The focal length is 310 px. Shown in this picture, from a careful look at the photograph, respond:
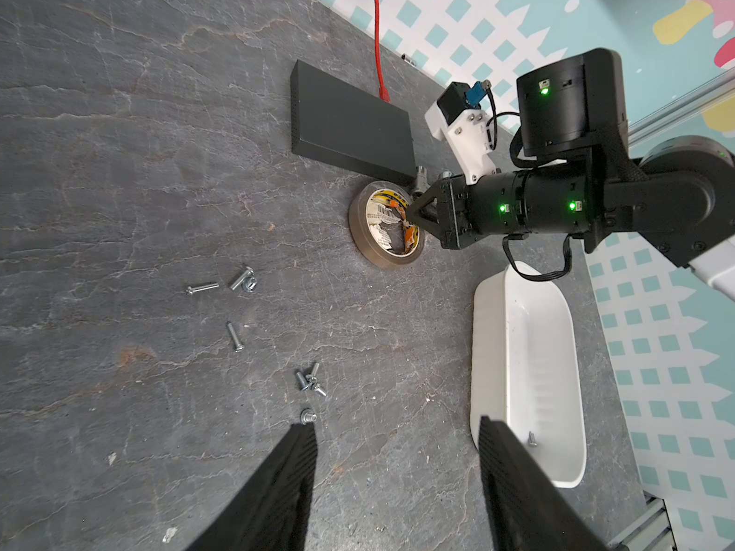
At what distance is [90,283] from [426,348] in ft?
0.994

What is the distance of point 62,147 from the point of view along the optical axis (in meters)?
0.240

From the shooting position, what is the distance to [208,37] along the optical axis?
32.4cm

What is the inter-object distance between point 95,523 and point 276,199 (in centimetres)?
24.7

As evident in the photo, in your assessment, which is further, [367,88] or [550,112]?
[367,88]

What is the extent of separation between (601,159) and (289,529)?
0.274 m

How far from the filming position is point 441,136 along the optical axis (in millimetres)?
313

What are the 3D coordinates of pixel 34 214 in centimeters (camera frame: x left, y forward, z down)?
(21.9, 22.4, -3.8)

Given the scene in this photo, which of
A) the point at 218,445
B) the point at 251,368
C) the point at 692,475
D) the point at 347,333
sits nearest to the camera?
the point at 218,445

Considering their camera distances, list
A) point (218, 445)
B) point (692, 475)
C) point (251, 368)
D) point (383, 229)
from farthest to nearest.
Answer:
1. point (692, 475)
2. point (383, 229)
3. point (251, 368)
4. point (218, 445)

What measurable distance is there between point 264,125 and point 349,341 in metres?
0.227

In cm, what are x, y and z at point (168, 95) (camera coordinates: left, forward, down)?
(17.6, 28.9, -15.1)

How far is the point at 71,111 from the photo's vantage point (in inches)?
9.78

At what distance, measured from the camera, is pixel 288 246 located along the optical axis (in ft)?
1.015

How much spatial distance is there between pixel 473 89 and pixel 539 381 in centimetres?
39.5

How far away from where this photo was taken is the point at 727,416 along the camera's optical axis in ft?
1.690

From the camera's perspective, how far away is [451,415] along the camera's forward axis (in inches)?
14.14

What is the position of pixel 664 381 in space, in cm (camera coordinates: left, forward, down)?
(-61.1, 59.4, 20.3)

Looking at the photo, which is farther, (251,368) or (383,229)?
(383,229)

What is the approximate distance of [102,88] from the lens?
26.3 cm

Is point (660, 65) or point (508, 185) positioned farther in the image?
point (660, 65)

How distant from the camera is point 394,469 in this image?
12.04 inches

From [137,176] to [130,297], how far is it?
9.2 centimetres
